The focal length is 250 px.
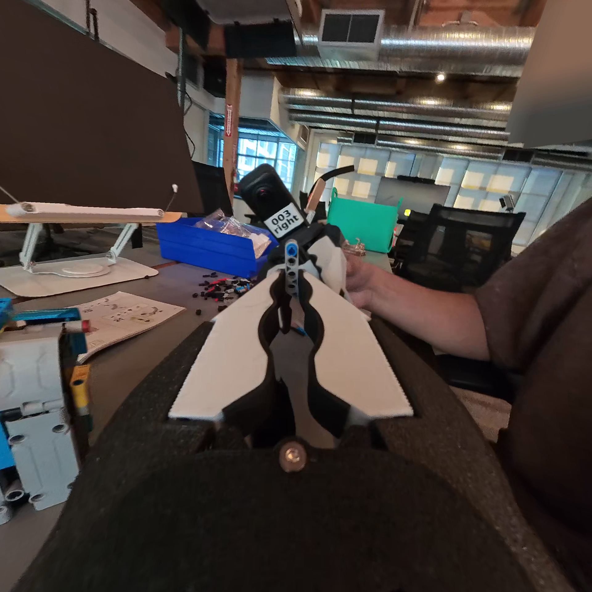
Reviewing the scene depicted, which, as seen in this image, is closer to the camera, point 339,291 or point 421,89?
point 339,291

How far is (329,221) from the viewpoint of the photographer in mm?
1485

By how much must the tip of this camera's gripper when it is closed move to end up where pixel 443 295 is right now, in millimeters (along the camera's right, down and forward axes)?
(214, 13, 208)

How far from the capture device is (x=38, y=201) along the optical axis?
348mm

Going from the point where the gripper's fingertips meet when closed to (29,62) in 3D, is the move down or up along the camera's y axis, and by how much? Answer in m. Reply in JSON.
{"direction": "up", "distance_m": 0.315}

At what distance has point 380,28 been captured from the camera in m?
2.630

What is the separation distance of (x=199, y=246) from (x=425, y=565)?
662 mm

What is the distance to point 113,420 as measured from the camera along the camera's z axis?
62 mm

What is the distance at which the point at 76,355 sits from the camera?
0.162 metres

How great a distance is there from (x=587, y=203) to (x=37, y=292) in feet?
2.510

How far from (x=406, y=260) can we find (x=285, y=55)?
3.761ft

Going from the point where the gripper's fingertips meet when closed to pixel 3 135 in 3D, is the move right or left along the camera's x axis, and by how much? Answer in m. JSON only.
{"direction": "left", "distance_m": 0.381}

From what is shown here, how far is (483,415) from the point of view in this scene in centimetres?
116.3

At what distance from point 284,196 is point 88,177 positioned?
0.358 m

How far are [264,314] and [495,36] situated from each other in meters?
4.135

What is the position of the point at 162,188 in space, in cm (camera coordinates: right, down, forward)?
(-27.6, -22.2, 51.5)

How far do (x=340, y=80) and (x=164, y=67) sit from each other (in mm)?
2976

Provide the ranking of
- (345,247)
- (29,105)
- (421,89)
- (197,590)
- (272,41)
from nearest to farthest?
(197,590) → (29,105) → (272,41) → (345,247) → (421,89)

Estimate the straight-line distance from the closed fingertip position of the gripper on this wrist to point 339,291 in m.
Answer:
0.040

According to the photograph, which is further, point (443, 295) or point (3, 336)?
point (443, 295)

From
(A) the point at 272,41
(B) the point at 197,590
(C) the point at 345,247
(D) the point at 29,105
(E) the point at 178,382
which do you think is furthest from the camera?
(C) the point at 345,247

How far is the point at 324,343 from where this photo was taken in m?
0.085

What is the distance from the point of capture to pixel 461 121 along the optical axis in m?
4.365

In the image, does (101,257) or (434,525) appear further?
(101,257)

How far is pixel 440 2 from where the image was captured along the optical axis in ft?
9.343

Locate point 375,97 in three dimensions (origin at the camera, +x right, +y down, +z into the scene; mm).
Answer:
(1421, -3542, 4427)

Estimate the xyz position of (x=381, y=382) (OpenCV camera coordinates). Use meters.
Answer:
(0.025, 0.025, 0.072)
